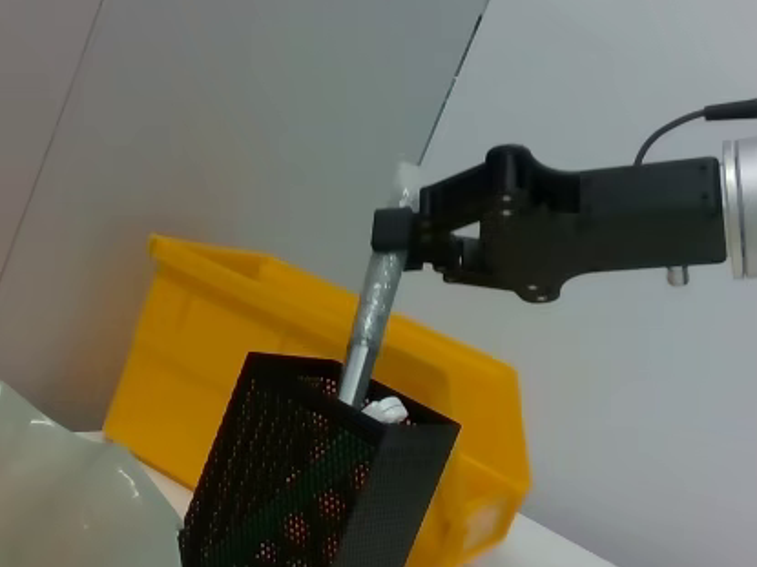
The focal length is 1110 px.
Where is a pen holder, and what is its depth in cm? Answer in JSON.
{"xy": [314, 491], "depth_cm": 43.2}
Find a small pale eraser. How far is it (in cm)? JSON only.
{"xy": [387, 409], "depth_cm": 42.3}
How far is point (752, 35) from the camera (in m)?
0.815
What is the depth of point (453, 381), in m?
0.661
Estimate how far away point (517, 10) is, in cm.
88.2
